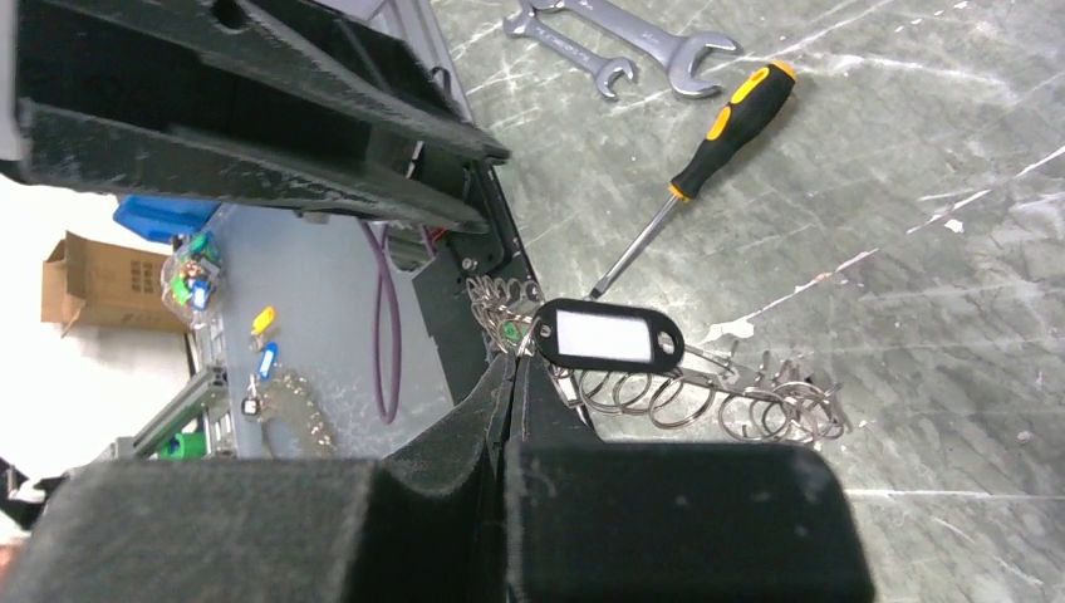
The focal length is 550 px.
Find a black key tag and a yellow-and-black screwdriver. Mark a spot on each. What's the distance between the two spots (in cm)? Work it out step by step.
Black key tag: pixel (593, 336), depth: about 15.9 cm
Yellow-and-black screwdriver: pixel (756, 103), depth: about 33.9 cm
Offset in the image plane: about 17.9 cm
Depth offset = 33.9 - 15.9 = 18.0 cm
Straight-line distance = sqrt(offset in the image plane^2 + depth offset^2) = sqrt(17.9^2 + 18.0^2) = 25.4 cm
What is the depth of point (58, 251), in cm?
220.5
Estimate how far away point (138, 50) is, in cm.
15.2
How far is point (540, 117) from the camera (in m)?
0.478
